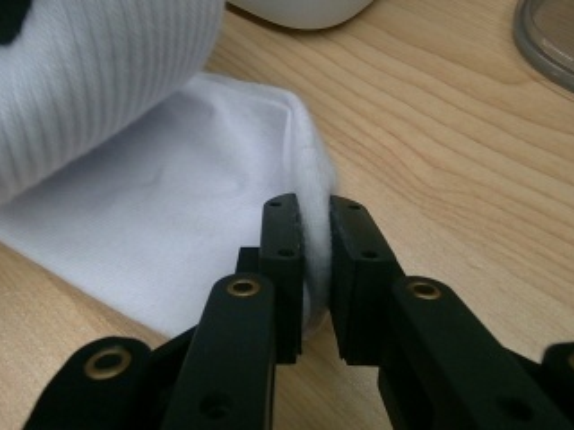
The camera's distance to pixel <217, 140> comes out to 12 cm.
The camera's distance to pixel <530, 196> is greater than its distance to pixel <69, 353> by 3 cm.
In this image, the depth of pixel <381, 176> is roughly 13 cm.
